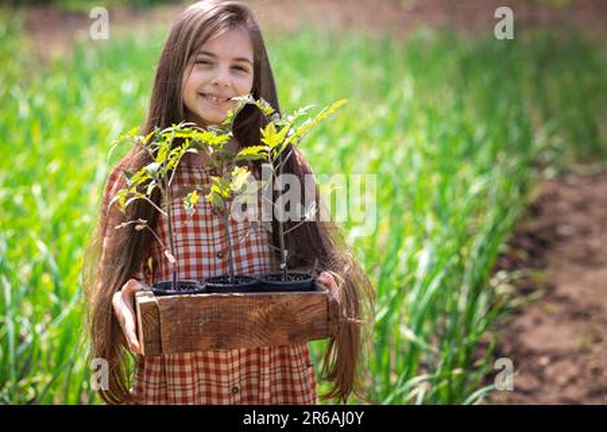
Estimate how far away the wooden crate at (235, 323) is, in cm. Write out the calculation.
Edges: (137, 323), (337, 323)
Actual span ≈ 30.4 cm
Span in pixels = 337 - 137 = 200 px
Focal length ≈ 2120 px
Depth = focal length × actual span / span in pixels = 2120 × 30.4 / 200 = 322.2 cm
